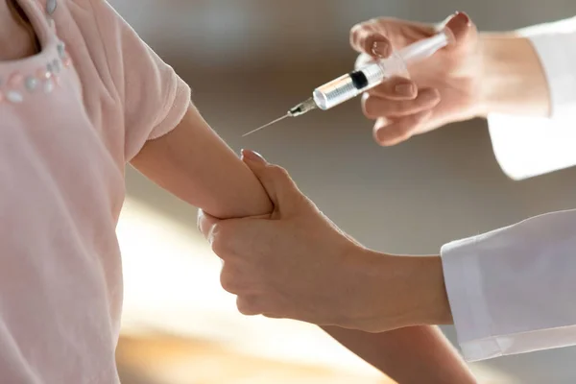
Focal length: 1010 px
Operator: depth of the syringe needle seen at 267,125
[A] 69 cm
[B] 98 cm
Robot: [A] 69 cm
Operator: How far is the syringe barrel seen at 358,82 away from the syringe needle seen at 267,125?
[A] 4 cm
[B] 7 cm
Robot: [B] 7 cm
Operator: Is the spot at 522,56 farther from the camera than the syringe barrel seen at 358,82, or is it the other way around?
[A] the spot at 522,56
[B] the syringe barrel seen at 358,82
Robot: [A] the spot at 522,56
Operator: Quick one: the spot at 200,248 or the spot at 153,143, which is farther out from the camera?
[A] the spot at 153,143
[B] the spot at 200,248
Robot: [B] the spot at 200,248
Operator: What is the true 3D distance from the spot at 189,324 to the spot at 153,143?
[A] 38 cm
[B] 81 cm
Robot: [A] 38 cm
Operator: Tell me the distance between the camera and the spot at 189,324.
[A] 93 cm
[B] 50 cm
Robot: [A] 93 cm
